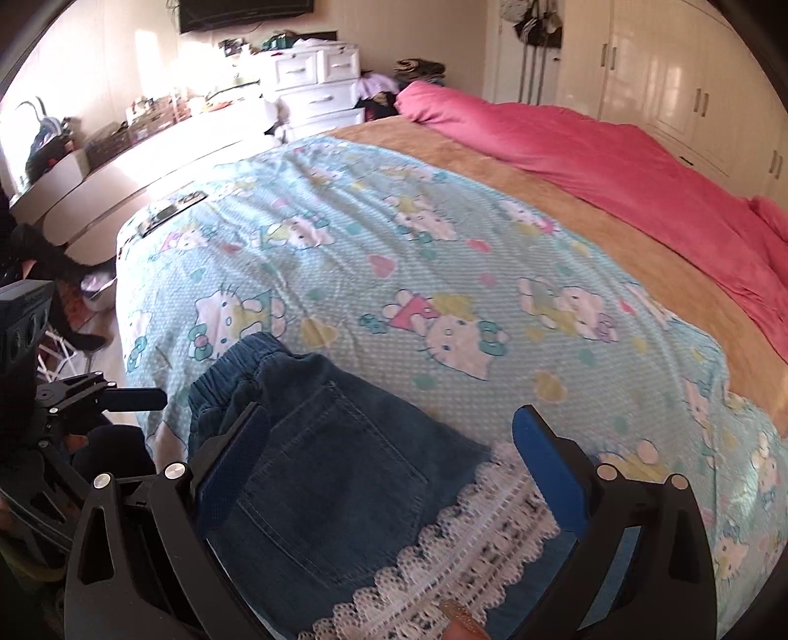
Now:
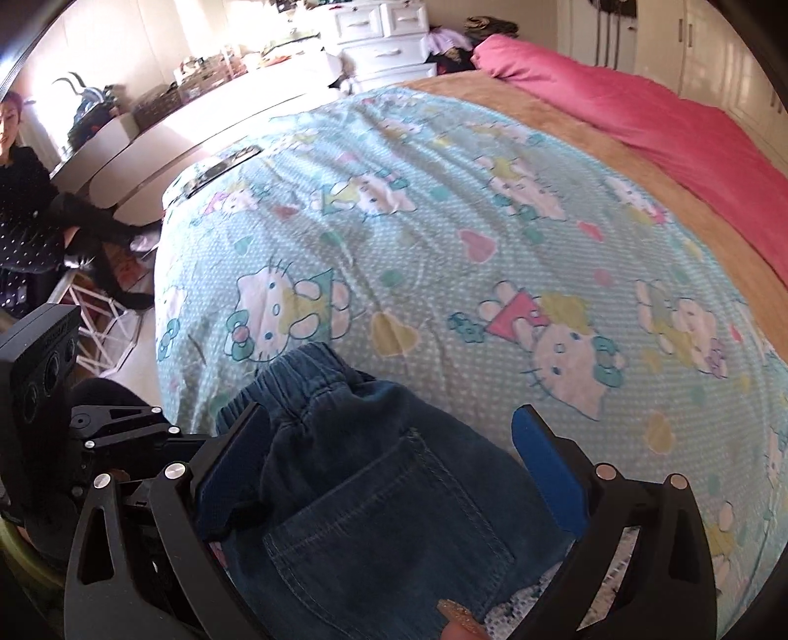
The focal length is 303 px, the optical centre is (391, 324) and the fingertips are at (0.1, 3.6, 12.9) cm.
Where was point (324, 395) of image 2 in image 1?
[269, 358]
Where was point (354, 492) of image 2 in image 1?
[293, 424]
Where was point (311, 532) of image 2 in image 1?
[263, 462]
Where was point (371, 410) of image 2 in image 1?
[302, 368]
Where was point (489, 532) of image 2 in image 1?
[404, 461]
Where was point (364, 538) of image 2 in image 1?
[303, 463]
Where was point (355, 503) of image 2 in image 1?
[294, 433]
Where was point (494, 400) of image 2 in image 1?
[397, 371]
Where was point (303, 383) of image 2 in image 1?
[254, 353]
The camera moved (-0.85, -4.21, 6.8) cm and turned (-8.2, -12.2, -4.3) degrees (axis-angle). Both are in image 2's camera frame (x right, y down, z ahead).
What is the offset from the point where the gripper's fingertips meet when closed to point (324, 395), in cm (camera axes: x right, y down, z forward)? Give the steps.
Match in image 1: (269, 358)
Lens distortion: small
With the camera's turn undone = (269, 358) rotated by (8.2, 12.2, 4.3) degrees = (339, 307)
Shift in y = 307 - 395 = -88 px
Pixels from centre = 307 - 324 = -17 px
Depth = (focal length * move down - pixels from centre * move ahead) / shift = (303 * (-4.21) - (-17) * 6.8) / (-88) = (-1275.63 - (-115.6)) / (-88) = -1160.03 / (-88) = 13.2 cm
Right of the camera = (x - centre x) * depth / focal length = (324 - 391) * 13.2 / 303 = -2.9 cm
Down from the camera = (y - centre y) * depth / focal length = (395 - 324) * 13.2 / 303 = 3.1 cm
Offset = (right, down, depth) - fingertips = (-2.9, 3.1, 13.2) - (0.1, 3.6, 12.9) = (-3.0, -0.5, 0.3) cm
If I closed now, would that point be between the fingertips? maybe
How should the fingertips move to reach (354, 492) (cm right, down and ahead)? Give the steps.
Match in image 1: (293, 424)
Lens distortion: too large to triangulate
Depth ~ 12.1 cm
Right of the camera ~ -1.6 cm
Down from the camera ~ 7.6 cm
Offset = (right, down, depth) - fingertips = (-1.6, 7.6, 12.1) - (0.1, 3.6, 12.9) = (-1.7, 4.0, -0.8) cm
If I closed now, would that point be between the fingertips? no
